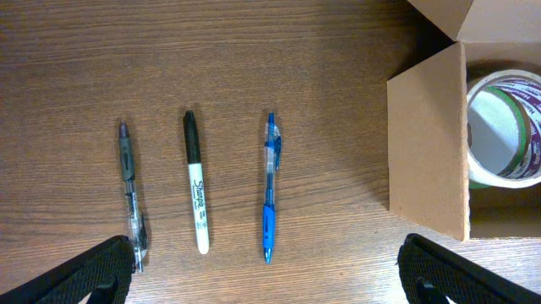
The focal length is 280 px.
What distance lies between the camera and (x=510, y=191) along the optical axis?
280mm

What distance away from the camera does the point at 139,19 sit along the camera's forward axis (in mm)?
268

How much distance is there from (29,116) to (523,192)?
50.1cm

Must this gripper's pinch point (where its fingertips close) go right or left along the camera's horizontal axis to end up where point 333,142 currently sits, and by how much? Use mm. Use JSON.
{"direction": "right", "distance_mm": 63}

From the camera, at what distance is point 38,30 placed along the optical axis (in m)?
0.264

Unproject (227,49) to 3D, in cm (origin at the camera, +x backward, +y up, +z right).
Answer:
(-27.2, 10.3, -4.3)

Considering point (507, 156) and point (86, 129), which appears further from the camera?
point (86, 129)

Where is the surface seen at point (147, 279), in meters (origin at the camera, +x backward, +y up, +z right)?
(-0.264, -0.122, -0.119)

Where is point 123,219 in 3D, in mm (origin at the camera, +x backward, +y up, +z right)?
(-264, -65, -142)

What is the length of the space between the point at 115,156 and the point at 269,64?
17.5cm

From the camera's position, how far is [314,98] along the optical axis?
0.901ft

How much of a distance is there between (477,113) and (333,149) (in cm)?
13.8

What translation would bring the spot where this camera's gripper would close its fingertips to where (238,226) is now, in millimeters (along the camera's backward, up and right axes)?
(-173, -39, -31)

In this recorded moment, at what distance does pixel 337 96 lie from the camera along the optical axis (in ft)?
0.905

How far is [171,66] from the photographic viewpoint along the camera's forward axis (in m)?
0.269

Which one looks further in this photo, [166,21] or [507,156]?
[166,21]

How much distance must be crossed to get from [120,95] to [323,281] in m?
0.271

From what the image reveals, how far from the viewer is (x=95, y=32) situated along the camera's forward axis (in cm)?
26.6

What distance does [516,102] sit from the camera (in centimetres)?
22.7

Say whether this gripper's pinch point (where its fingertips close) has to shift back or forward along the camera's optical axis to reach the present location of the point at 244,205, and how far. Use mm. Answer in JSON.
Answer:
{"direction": "forward", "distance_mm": 174}

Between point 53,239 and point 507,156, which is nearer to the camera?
point 507,156

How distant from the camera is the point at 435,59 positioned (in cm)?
20.2

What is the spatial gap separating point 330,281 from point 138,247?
18.9 centimetres

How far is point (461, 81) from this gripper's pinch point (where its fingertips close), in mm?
171

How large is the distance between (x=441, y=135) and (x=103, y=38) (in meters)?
0.311
